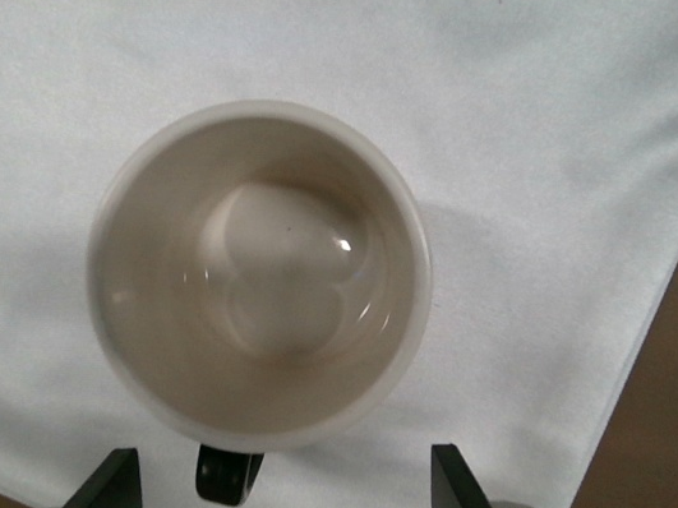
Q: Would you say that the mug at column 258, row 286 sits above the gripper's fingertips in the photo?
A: Yes.
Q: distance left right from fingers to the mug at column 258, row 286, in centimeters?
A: Roughly 1.5 cm left for the mug at column 258, row 286.
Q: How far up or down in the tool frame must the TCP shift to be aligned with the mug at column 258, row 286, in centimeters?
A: It's 4.8 cm up in the gripper's frame.
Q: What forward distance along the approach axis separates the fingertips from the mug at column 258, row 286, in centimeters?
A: About 5.7 cm, forward only.
